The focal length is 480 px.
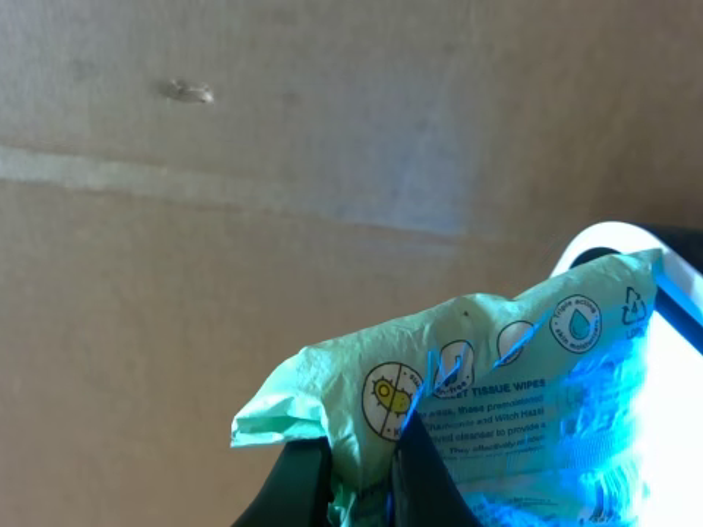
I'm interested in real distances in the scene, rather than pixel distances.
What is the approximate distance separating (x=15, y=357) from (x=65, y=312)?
0.05 meters

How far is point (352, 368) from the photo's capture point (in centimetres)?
8.8

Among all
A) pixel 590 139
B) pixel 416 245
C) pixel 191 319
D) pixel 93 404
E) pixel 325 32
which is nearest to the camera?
pixel 325 32

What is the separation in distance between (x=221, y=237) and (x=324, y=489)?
0.513 feet

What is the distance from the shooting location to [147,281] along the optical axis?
0.22 meters

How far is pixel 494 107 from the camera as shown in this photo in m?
0.18

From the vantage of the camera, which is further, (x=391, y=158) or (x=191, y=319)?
(x=191, y=319)

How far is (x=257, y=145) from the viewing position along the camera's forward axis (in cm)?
18.7

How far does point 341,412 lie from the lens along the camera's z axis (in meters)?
0.08

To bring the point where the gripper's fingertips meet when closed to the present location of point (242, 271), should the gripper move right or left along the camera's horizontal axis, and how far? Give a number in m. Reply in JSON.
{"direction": "left", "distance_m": 0.051}

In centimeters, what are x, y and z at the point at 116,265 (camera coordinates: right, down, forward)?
(-10.8, 0.1, 21.9)

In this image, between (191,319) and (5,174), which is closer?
(5,174)

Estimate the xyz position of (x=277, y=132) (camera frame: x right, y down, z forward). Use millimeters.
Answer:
(-28, -51, 184)

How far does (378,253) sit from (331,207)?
0.03 meters

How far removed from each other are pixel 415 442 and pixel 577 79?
0.15m

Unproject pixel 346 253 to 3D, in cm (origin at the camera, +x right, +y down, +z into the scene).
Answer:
(-0.2, -0.4, 21.6)

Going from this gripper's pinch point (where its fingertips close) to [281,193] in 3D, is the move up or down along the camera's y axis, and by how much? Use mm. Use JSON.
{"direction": "up", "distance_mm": 63}

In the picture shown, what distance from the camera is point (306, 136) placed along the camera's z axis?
0.606 ft

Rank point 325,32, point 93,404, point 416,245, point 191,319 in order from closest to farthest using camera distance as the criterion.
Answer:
1. point 325,32
2. point 416,245
3. point 191,319
4. point 93,404

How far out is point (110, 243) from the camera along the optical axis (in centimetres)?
21.2

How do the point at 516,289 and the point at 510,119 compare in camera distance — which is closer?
the point at 510,119

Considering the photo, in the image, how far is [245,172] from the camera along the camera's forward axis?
193 mm

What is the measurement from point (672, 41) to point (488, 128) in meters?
0.07

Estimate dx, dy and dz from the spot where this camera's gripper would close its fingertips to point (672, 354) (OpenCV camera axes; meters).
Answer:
(0.084, -0.010, 0.027)

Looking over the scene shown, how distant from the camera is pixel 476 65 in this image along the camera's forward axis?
0.17 m

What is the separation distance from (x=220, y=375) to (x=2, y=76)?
16.8 cm

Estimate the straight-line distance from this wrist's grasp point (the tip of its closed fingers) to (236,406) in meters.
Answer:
0.20
